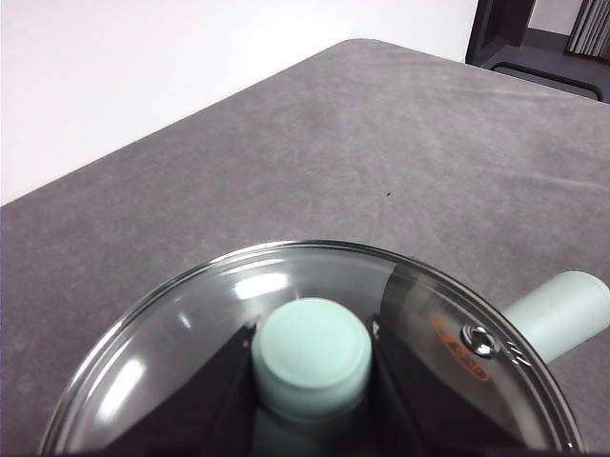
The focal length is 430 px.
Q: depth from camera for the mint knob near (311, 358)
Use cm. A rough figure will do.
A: About 10 cm from the camera.
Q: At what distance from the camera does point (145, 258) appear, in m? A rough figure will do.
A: 0.37 m.
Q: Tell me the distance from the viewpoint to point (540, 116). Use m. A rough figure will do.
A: Depth: 0.57 m.
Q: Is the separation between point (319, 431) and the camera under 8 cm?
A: no
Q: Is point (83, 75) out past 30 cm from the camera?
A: yes
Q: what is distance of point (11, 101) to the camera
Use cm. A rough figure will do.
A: The camera is 39 cm from point (11, 101).
